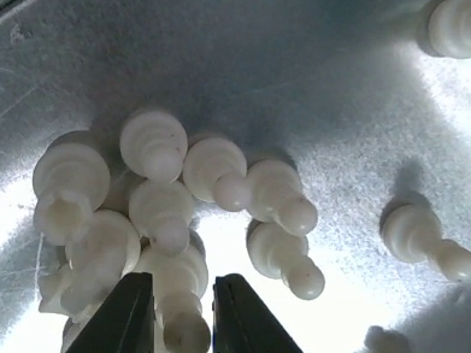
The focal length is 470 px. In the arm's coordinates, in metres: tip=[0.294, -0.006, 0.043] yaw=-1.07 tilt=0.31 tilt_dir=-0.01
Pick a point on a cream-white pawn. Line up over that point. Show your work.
Cream-white pawn: pixel (276, 251)
Going straight down, the gripper lands at: (184, 304)
Error right in the image ~ 0.026 m
Error up in the image ~ 0.002 m
Image right, in the arm's axes = (cos(yaw), sin(yaw)) = (cos(-1.07), sin(-1.07)) = (0.480, -0.877)
Image up, in the arm's axes = (-sin(yaw), cos(yaw)) = (0.877, 0.480)
Move = error right * image right + error up * image up = 0.026 * (0.480, -0.877) + 0.002 * (0.877, 0.480) = (0.014, -0.022) m
Target = tip + move = (0.294, -0.006) + (0.014, -0.022) = (0.308, -0.028) m
Length of the move = sqrt(0.014**2 + (-0.022)**2) = 0.026 m
Lined up before moving (within 0.02 m)? 0.026 >= 0.02, so no
